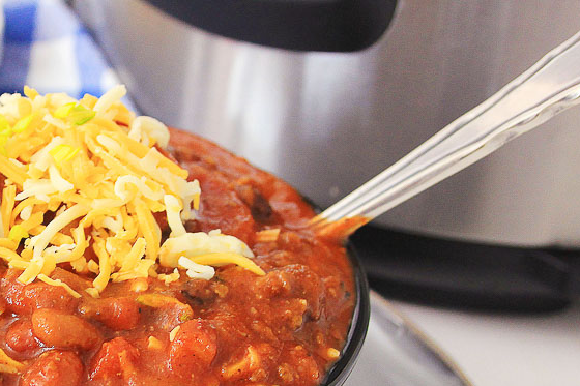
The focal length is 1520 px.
depth of the kidney bean seen at 63,330
A rough figure will do. Maybe 10 inches.
